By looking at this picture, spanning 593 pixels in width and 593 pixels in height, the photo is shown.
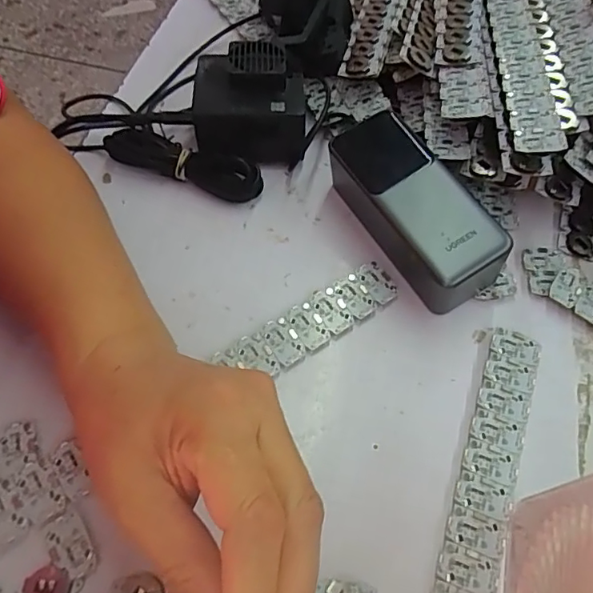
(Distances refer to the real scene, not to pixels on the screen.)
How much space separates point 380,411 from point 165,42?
0.370 metres

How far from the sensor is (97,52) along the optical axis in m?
1.584

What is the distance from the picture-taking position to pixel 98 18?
1672 millimetres

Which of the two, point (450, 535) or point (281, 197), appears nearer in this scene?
point (450, 535)

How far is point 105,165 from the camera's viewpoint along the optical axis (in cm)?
38.7

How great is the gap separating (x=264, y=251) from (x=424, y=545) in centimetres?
19.8

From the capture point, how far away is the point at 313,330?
12.76 inches

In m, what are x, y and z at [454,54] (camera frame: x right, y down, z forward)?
(0.111, -0.169, 0.351)

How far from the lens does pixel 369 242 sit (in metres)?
0.355

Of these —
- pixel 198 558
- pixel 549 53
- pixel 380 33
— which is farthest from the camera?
pixel 380 33

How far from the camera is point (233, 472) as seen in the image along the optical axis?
6.99 inches

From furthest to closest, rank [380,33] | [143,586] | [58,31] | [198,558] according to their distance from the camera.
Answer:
[58,31] > [380,33] > [143,586] > [198,558]

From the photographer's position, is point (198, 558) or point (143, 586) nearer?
point (198, 558)

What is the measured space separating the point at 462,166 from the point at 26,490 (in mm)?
316

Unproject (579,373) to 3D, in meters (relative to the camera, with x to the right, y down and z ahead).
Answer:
(0.175, 0.047, 0.319)

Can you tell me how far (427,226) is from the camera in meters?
0.302

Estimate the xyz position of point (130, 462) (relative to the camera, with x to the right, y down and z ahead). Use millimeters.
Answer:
(-60, 60, 202)

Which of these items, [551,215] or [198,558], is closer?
[198,558]

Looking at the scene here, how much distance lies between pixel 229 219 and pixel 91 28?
5.307 feet

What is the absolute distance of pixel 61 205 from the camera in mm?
287

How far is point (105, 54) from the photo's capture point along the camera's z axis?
1.570 metres

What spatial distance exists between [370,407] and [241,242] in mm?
140

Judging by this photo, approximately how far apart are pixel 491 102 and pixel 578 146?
0.065 metres
